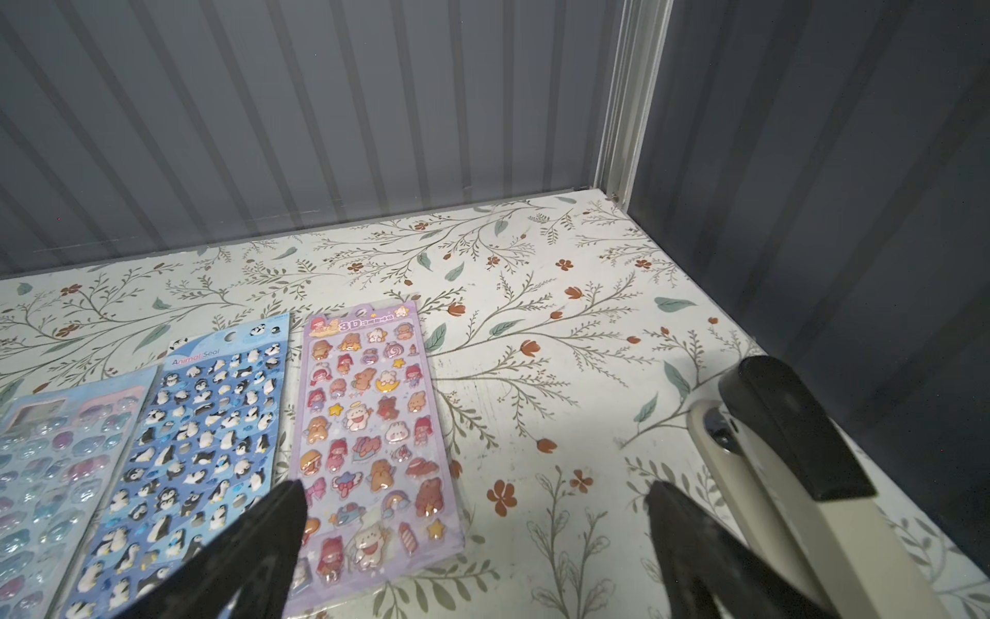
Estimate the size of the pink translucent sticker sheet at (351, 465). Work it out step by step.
Actual size ≈ 19.6 cm
Endpoints: (320, 314), (376, 584)
Size in pixels = √((376 - 320)² + (584 - 314)²) = 276 px
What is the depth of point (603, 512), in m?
0.19
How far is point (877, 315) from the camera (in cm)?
22.6
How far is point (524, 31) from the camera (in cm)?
36.6
